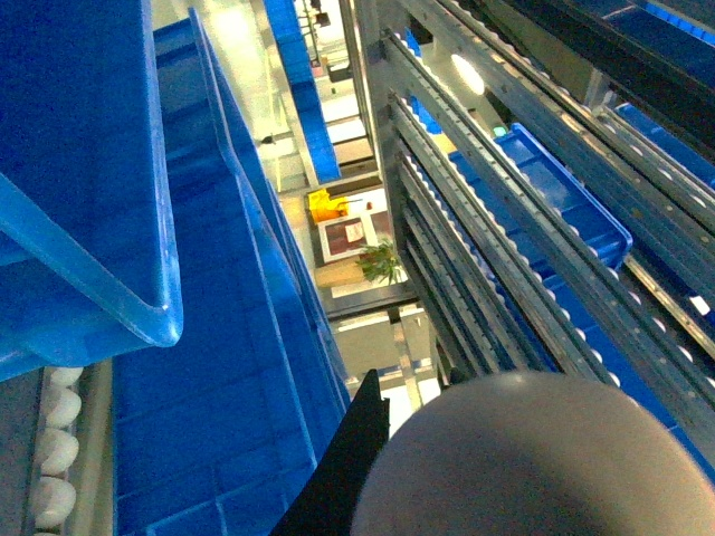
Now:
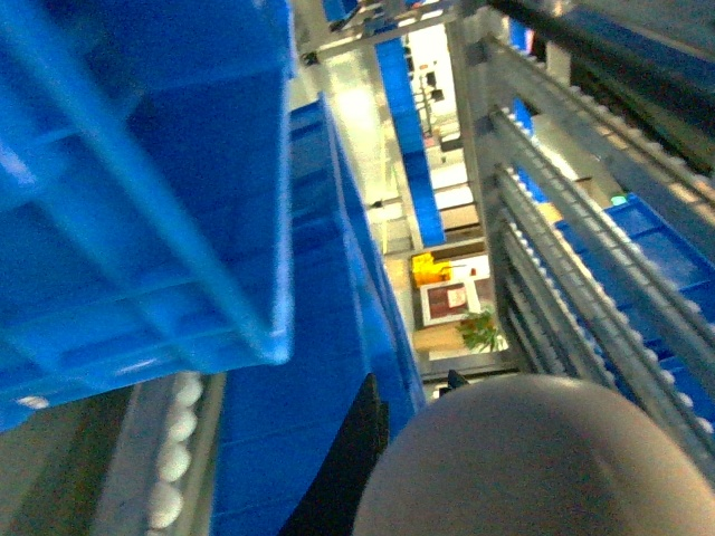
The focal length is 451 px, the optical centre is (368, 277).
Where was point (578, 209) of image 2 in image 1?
[472, 140]
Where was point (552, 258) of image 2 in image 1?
[448, 190]
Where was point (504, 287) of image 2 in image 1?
[402, 220]
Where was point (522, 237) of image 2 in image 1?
[417, 170]
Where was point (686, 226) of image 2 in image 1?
[573, 155]
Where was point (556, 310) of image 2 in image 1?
[452, 241]
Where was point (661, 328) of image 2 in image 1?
[549, 252]
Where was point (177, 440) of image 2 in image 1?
[59, 426]
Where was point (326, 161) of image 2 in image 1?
[205, 91]
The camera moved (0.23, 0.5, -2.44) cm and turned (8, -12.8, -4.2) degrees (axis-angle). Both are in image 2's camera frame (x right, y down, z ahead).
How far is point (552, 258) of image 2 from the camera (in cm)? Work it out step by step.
Match in image 1: (448, 190)
Lens distortion: small
With the camera's turn undone = (448, 190) rotated by (-8, 12.8, 4.2) degrees = (560, 261)
Disparity in x = 560 - 552 = 8 px, too small to triangulate
Depth by eye ≈ 81.3 cm
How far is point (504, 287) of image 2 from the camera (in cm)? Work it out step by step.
Match in image 1: (402, 220)
Lens distortion: small
With the camera's turn undone = (402, 220) rotated by (-8, 12.8, 4.2) degrees = (508, 289)
Disparity in x = 508 - 504 = 4 px, too small to triangulate
Depth by eye ≈ 126.0 cm
